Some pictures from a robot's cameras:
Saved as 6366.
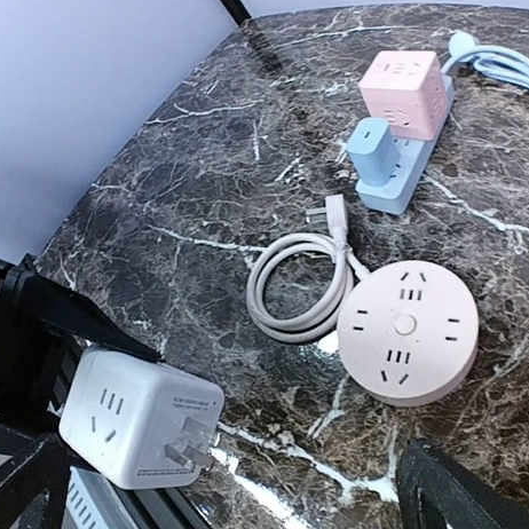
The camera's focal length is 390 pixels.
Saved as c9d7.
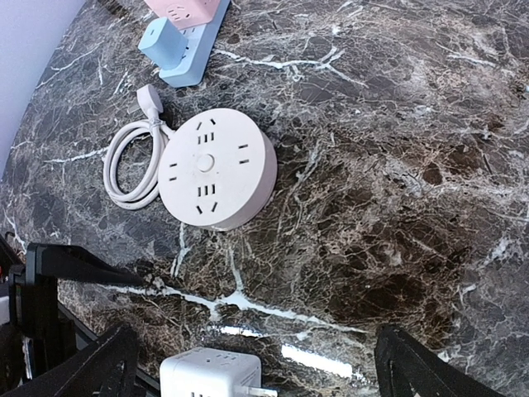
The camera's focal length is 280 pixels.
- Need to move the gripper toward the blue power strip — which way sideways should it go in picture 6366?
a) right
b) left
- a) right
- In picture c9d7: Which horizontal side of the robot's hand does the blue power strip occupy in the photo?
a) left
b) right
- a) left
